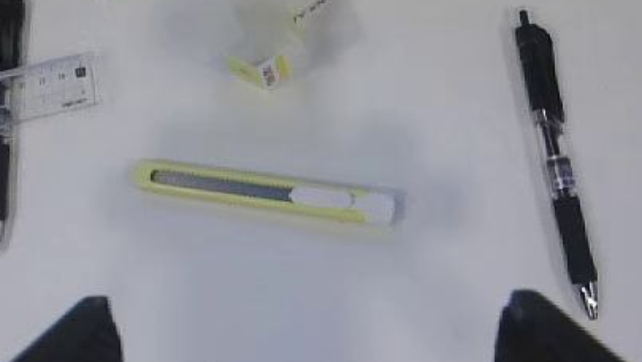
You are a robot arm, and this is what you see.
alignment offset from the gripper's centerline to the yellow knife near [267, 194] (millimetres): 12 to the left / 97 down
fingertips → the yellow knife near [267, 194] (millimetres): 248
